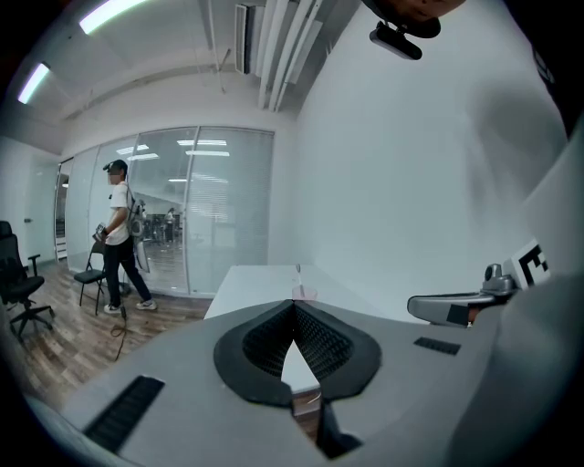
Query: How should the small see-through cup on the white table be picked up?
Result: Gently, keeping it upright
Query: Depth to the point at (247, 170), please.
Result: The point at (247, 170) sits about 1665 millimetres away.
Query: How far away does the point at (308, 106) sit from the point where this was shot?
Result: 1255 millimetres or so.
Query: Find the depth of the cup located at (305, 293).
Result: Its depth is about 418 millimetres.
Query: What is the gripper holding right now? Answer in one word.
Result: Nothing
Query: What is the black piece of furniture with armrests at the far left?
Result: An office chair
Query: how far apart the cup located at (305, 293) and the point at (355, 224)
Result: roughly 411 millimetres
